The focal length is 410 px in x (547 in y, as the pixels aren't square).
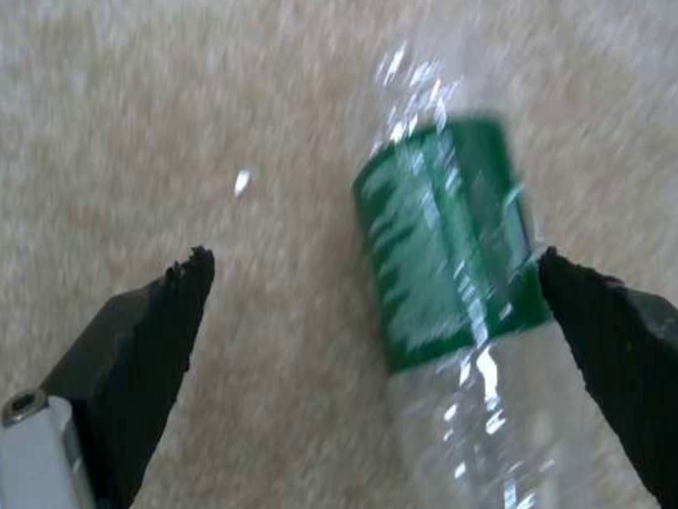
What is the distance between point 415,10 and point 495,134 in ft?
0.342

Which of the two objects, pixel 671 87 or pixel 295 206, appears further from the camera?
pixel 671 87

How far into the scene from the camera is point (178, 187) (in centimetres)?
16.9

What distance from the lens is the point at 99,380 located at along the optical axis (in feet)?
0.238

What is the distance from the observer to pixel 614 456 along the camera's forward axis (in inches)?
6.78

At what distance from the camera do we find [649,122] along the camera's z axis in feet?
0.742

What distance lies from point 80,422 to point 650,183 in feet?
0.866

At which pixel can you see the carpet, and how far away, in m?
(96, 117), 0.171 m

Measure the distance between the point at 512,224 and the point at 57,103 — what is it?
18.2 centimetres

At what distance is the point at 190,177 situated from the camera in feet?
0.561

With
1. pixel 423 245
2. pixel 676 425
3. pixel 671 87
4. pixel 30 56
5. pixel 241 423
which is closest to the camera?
pixel 676 425

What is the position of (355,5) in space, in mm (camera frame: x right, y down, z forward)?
(9, -96, 209)

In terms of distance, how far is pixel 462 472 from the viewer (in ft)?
0.432

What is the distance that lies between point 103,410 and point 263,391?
0.085 metres

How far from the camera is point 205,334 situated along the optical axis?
0.156m

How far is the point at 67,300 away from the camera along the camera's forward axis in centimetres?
15.1

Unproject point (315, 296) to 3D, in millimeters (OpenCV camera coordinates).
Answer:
(-9, 13, 167)

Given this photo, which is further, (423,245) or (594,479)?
(594,479)
